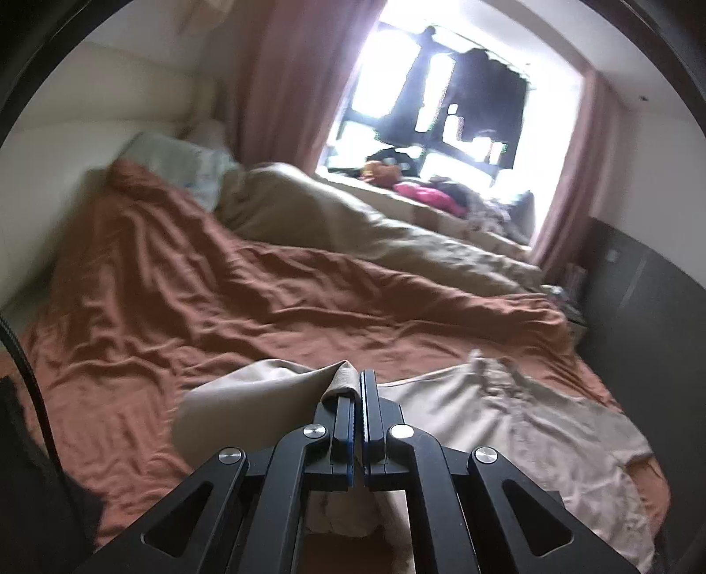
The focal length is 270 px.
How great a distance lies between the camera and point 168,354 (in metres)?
0.359

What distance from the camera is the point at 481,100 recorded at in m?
1.384

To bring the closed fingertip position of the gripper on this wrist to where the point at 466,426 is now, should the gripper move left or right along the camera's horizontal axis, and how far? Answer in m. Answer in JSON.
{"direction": "right", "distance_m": 0.196}

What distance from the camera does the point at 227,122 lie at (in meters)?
0.982

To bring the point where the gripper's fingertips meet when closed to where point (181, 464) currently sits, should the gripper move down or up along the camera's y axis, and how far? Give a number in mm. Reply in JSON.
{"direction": "down", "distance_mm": 152}

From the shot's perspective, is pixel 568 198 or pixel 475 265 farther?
pixel 568 198

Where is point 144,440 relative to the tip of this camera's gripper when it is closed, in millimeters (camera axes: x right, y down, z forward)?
(-262, 132, 100)

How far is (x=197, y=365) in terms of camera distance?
0.372m

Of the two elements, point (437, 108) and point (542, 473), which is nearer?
point (542, 473)

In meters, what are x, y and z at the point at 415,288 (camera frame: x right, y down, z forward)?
(0.165, -0.047, 0.715)

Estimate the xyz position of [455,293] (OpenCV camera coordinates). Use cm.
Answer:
(29.2, -3.7, 74.7)

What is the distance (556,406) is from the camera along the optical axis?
0.522 meters

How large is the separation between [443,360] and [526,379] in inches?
9.37

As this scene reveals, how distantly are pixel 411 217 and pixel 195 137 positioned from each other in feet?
3.896

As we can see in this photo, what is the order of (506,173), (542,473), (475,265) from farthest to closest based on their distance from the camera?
(506,173)
(475,265)
(542,473)

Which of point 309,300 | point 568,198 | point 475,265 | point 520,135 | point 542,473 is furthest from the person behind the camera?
point 520,135

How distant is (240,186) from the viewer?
0.765 meters

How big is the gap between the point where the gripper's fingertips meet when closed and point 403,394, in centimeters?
34.8

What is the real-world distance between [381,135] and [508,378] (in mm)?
1627

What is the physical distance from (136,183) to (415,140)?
5.510ft

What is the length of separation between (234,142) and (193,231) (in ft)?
2.845

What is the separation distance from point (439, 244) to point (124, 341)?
3.421ft

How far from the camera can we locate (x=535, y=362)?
691 mm

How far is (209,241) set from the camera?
1.741 ft

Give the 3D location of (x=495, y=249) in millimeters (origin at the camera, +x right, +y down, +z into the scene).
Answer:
(920, -373, 1568)

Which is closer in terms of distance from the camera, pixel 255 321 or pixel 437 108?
pixel 255 321

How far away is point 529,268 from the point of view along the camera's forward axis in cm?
105.7
